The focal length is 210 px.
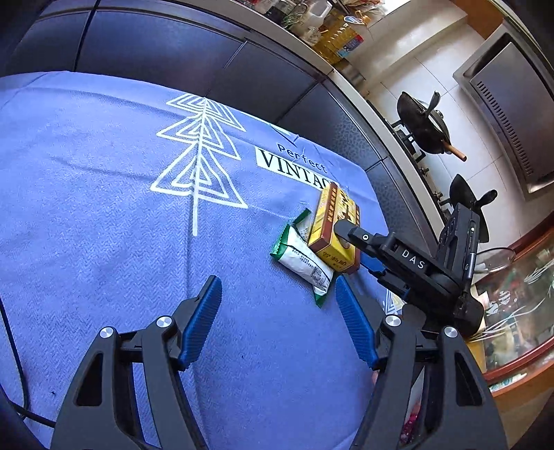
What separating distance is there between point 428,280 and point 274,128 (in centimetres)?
28.0

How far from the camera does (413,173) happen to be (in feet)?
1.781

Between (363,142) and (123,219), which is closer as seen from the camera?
(123,219)

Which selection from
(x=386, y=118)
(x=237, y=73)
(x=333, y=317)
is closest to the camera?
(x=333, y=317)

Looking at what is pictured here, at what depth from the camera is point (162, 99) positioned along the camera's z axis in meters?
0.181

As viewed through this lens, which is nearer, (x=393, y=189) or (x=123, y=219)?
(x=123, y=219)

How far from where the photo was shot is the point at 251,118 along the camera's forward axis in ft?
0.886

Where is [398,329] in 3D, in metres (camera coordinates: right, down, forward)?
(0.047, 0.040, 0.067)

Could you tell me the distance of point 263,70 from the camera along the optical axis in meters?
0.506

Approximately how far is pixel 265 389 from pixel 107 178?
0.193 metres

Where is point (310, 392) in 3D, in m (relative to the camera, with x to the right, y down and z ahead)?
(0.028, 0.144, 0.145)

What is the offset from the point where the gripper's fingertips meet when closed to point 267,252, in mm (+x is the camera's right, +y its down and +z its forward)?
(-9, -14, 54)

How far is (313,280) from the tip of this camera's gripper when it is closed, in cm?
7.4

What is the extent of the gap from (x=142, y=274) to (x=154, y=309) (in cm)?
2.3

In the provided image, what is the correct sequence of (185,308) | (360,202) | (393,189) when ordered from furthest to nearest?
(393,189) → (360,202) → (185,308)

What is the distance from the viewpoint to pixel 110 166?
11.9 centimetres

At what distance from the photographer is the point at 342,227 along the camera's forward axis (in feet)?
0.685

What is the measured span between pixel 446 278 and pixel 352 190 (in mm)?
272

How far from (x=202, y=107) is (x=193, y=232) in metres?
0.167

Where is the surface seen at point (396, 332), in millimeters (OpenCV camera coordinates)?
(46, 40, 66)

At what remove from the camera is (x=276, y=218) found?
21.1 centimetres

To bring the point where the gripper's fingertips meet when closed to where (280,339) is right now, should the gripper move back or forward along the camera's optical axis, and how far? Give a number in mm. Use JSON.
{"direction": "forward", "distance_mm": 23}

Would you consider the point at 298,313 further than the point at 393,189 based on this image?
No

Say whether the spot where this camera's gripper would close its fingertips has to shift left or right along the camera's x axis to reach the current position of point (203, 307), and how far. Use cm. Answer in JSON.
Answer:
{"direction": "left", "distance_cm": 3.4}

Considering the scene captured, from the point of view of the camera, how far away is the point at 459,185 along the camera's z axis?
59.1 centimetres

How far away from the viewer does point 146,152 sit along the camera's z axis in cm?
14.5

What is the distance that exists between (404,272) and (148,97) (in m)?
0.298
